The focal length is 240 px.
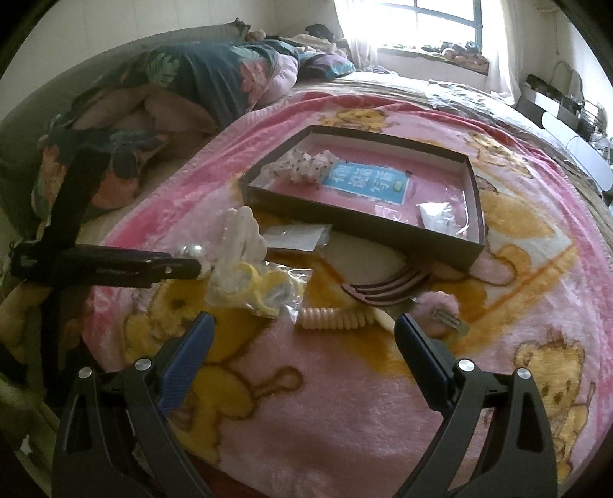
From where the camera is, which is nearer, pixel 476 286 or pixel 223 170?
pixel 476 286

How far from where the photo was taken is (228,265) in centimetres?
19.3

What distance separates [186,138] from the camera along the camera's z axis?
0.537 m

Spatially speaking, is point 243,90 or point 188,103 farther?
point 243,90

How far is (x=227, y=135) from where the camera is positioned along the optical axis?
49.2cm

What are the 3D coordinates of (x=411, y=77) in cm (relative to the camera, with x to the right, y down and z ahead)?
(120.1, -194.6, 188.4)

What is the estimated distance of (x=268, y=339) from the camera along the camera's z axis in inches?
7.07

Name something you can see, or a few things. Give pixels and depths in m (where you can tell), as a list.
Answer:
- cream spiral hair tie [337,318]
- fluffy pink clip [440,306]: 0.155 m
- dark tray [356,222]: 0.239 m
- spotted white bow [306,166]: 0.309 m
- brown comb [387,289]: 0.193 m
- blue card [367,184]: 0.316 m

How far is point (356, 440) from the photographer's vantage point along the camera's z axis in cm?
12.2

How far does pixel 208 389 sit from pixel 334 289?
0.465 ft

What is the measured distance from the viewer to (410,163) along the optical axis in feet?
1.154

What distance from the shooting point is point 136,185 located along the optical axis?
424 mm

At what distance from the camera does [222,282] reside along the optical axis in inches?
7.18

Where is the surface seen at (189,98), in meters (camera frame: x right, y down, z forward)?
(-0.273, -0.366, 0.423)

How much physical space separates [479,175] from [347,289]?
14.52 inches

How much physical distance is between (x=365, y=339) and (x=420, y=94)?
1102 mm

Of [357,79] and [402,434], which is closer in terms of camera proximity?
[402,434]

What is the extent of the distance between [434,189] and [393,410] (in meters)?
0.295
